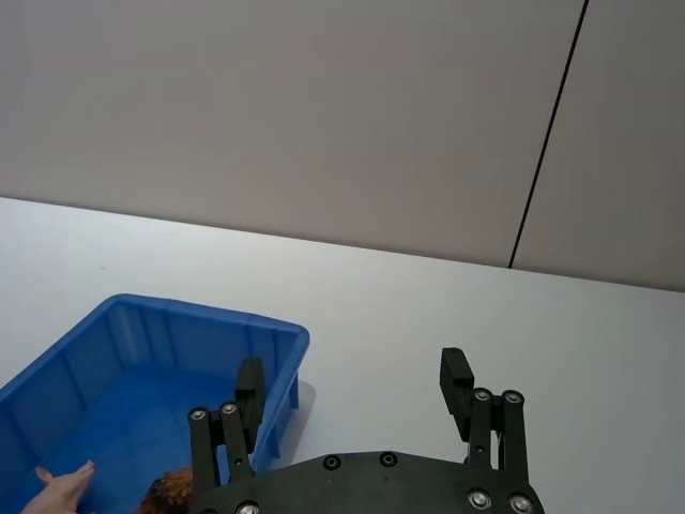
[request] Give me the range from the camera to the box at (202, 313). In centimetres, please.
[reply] 34.9cm.
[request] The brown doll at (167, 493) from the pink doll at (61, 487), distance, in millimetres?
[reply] 94mm.
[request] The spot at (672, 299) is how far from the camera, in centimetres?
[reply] 51.8cm.
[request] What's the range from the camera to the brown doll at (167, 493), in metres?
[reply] 0.224m.
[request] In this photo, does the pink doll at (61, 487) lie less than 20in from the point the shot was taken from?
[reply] Yep.
